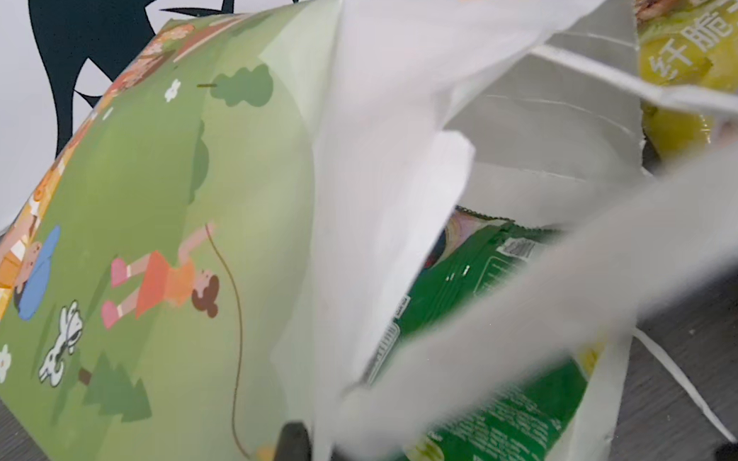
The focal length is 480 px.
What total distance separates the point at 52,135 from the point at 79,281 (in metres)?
0.326

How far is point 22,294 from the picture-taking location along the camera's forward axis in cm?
17.5

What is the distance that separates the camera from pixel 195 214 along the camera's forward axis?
13.0 cm

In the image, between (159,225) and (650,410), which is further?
(650,410)

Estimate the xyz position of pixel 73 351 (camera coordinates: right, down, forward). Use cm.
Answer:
(-9.7, 3.7, 14.7)

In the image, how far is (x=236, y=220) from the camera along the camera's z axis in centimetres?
12.1

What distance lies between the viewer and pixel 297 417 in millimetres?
102

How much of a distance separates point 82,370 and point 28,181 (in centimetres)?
37.6

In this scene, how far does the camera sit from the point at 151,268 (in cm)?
13.4

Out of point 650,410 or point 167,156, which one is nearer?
point 167,156

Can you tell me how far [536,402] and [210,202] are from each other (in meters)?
0.148

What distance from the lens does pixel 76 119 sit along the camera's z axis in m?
0.401

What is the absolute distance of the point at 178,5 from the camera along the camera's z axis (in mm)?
377

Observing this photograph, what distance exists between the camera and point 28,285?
175 mm

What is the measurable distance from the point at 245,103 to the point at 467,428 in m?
0.143

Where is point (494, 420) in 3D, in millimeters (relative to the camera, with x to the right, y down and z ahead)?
(46, 67, 197)

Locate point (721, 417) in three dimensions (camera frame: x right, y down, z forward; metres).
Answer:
(0.152, 0.075, 0.240)

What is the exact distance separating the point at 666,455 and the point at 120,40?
0.443 m

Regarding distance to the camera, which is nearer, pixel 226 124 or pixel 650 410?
pixel 226 124

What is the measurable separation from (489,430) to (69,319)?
15.8cm

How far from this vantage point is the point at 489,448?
0.192 meters
